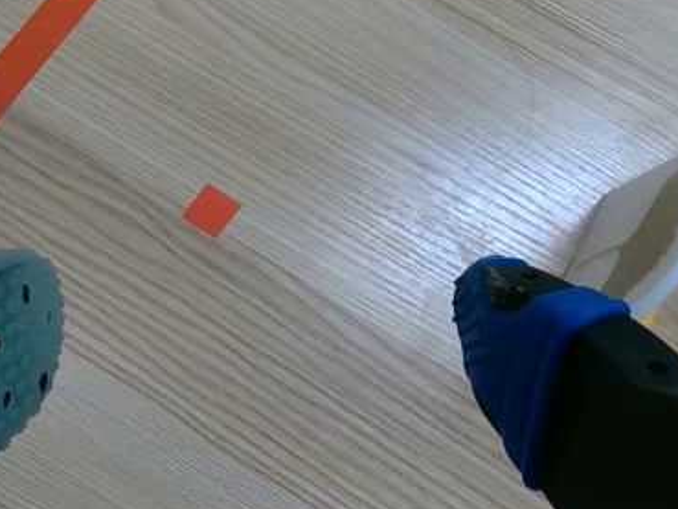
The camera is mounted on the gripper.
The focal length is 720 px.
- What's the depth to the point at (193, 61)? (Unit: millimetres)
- 352 mm
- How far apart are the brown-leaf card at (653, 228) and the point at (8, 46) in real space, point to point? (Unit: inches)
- 11.8 in
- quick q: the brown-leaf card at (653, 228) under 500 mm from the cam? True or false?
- true
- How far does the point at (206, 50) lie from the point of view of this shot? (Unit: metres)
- 0.354 m
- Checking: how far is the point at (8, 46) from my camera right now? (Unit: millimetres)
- 342 mm
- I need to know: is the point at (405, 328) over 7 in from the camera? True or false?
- true
